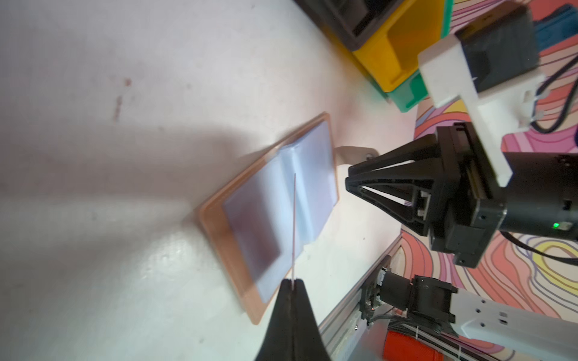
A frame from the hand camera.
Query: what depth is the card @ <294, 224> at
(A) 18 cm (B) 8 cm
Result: A
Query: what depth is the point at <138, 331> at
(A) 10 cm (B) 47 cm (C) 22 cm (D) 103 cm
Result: A
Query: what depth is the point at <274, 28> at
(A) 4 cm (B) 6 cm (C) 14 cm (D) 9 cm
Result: C
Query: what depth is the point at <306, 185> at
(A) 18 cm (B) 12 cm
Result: A
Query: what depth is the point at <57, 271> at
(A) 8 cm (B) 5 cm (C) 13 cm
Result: A
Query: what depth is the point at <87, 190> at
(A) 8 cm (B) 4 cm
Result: A
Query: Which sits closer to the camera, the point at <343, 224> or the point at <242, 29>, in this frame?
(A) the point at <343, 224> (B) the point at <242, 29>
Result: B
